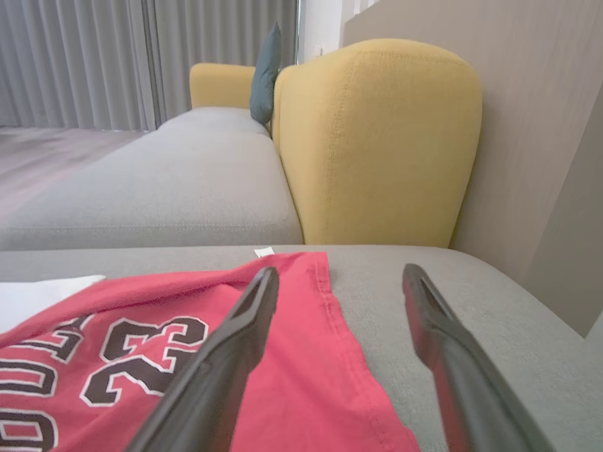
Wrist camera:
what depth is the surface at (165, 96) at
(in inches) 134.4 in
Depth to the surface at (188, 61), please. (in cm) 331.5 cm
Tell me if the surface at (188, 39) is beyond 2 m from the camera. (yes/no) yes
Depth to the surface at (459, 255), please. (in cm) 50.2 cm
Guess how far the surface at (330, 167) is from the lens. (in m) 0.557 m
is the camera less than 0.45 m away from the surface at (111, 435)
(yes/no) yes
